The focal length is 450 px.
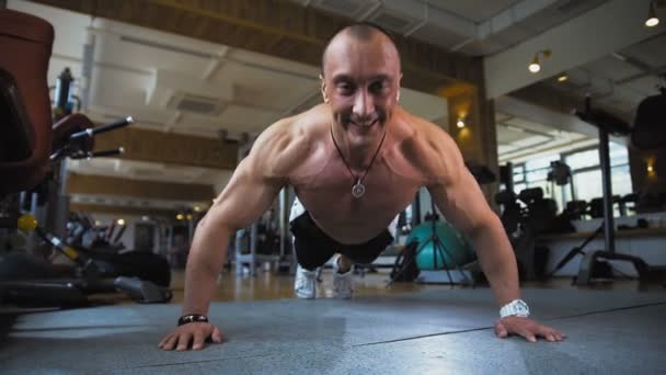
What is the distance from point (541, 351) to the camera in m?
1.03

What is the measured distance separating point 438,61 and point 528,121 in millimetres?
2021

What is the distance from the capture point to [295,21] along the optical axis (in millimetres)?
4633

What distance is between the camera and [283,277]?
5.62 metres

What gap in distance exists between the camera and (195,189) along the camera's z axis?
14.0m

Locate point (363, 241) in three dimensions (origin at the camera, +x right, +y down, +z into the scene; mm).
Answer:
(120, 216, 1790)

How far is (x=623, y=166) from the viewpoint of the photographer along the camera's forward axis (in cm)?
614

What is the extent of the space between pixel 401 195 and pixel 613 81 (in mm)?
5136

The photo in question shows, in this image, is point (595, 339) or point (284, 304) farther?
point (284, 304)

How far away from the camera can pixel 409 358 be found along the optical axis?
984 mm

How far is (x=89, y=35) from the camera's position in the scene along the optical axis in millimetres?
5254

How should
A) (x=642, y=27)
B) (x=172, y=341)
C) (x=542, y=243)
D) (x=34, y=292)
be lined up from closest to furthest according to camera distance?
(x=172, y=341) → (x=34, y=292) → (x=642, y=27) → (x=542, y=243)

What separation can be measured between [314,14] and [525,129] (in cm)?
423

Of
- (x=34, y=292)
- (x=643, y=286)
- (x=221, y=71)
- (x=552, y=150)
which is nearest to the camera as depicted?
(x=34, y=292)

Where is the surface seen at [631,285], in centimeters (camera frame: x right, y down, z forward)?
(218, 72, 329)

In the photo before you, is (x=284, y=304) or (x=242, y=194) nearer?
(x=242, y=194)

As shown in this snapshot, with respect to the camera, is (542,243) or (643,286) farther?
(542,243)

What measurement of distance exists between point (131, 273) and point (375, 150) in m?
2.38

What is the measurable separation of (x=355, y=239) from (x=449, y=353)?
75 cm

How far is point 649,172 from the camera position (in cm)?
583

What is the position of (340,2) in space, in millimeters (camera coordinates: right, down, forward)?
(74, -1910, 4656)

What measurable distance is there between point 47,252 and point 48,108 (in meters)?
2.43

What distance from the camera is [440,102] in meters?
6.97
